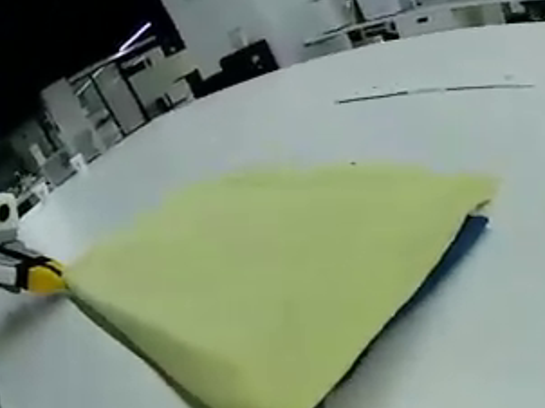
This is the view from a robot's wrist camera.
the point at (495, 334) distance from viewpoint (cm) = 13.0
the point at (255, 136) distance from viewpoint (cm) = 58.2
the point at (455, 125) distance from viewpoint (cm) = 32.9
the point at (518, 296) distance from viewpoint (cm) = 14.0
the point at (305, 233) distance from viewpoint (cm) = 24.7
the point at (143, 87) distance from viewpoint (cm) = 545.3
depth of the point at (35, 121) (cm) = 504.6
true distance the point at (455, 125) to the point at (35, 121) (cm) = 623.4
